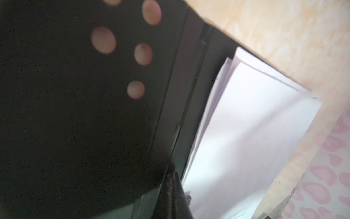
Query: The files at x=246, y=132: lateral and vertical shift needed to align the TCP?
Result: right: 2.8 inches, up: 0.7 inches
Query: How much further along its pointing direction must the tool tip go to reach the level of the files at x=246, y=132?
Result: 1.2 inches
